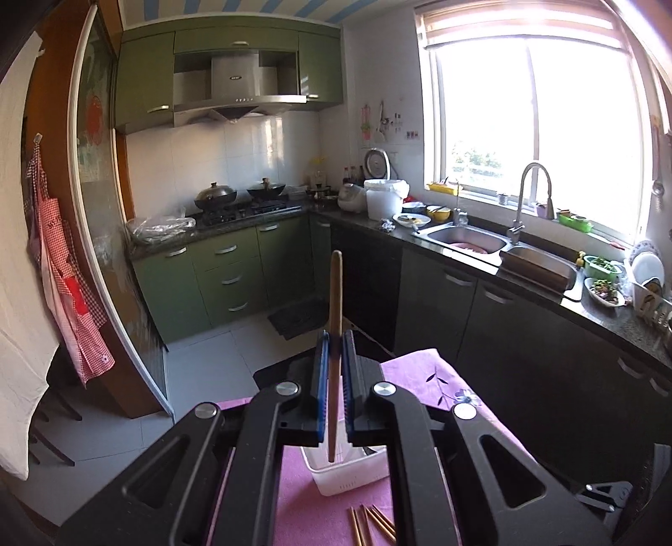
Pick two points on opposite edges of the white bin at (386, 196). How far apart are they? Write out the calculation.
Physical span ~ 20.5 cm
Opposite edges: (366, 199), (403, 199)
Span in the image = 403 - 366 = 37 px
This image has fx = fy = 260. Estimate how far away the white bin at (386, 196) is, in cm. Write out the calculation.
Distance from the camera = focal length * physical span / span in the image = 260 * 20.5 / 37 = 144.1 cm
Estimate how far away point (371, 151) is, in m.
1.592
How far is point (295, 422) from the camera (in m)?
0.069
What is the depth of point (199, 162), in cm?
170.3
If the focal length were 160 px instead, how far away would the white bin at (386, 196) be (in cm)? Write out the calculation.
Distance from the camera = focal length * physical span / span in the image = 160 * 20.5 / 37 = 88.6 cm
